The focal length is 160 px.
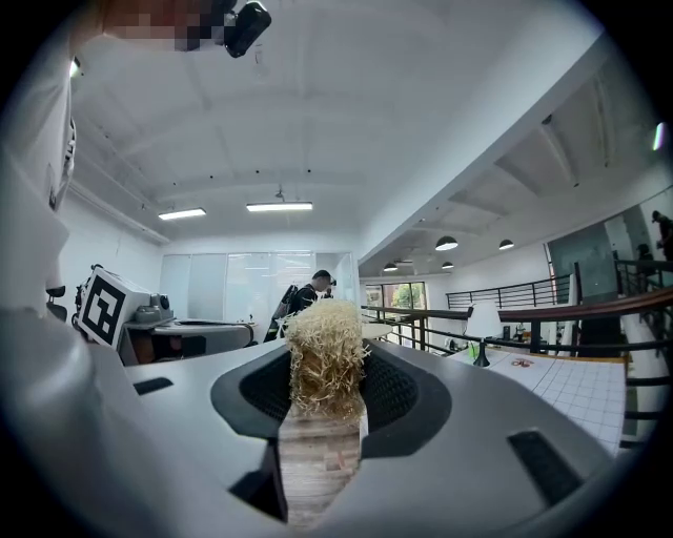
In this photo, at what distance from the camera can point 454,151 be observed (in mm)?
1042

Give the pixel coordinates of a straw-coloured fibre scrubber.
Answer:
[326, 352]

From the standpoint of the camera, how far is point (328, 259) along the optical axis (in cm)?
404.1

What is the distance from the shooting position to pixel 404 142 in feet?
5.684

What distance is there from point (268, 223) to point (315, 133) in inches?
93.99

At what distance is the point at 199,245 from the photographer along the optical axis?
3427 millimetres

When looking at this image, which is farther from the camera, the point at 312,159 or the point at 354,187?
the point at 354,187

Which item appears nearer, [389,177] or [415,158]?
[415,158]

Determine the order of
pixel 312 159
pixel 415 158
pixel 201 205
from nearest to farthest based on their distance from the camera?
pixel 415 158 < pixel 312 159 < pixel 201 205

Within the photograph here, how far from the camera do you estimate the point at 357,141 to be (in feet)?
7.633

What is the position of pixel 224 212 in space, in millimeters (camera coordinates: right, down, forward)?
(-2930, -1379, 3659)

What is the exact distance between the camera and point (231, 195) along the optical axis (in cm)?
318.3

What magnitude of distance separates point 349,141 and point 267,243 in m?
2.847

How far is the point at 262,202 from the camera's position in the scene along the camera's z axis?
139.49 inches

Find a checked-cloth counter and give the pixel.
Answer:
(594, 391)

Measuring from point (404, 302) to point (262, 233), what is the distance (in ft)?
22.768

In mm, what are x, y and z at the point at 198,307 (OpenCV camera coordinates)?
(-3322, 1063, 3121)

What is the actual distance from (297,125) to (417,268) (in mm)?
6201

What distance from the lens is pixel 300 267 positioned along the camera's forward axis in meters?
3.747
